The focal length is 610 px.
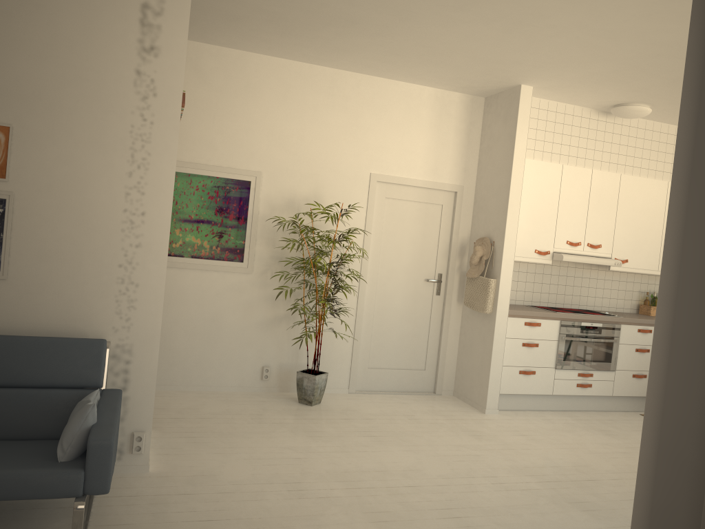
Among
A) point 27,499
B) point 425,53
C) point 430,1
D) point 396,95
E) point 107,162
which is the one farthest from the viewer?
point 396,95

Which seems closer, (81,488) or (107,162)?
(81,488)

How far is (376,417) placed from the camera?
4952 millimetres

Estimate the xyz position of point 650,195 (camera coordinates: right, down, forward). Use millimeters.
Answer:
(3008, -645, 6153)

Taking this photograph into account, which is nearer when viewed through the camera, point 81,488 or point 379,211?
point 81,488

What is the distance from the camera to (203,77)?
5055 millimetres

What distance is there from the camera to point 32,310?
10.4 feet

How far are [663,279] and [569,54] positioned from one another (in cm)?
442

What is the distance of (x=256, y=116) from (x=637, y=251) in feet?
13.0

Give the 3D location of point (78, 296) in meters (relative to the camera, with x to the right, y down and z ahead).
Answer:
(-1.46, 0.19, 3.25)

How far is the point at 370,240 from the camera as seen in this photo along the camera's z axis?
18.3 ft

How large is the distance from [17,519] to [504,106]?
15.6ft

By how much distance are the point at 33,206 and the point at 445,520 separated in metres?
2.69

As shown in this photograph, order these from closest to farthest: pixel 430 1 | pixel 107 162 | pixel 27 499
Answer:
1. pixel 27 499
2. pixel 107 162
3. pixel 430 1

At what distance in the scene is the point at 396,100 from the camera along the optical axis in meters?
5.60

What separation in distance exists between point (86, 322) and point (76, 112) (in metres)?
1.11

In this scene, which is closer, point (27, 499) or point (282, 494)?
point (27, 499)

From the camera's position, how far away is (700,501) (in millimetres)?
424

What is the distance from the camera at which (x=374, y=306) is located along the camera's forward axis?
18.7 ft

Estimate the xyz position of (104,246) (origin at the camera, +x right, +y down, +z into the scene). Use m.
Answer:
(-1.33, -0.07, 3.27)

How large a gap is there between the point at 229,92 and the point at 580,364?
13.1 feet

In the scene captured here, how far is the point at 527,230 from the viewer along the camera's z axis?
18.8 ft

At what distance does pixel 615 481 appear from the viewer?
13.2 ft
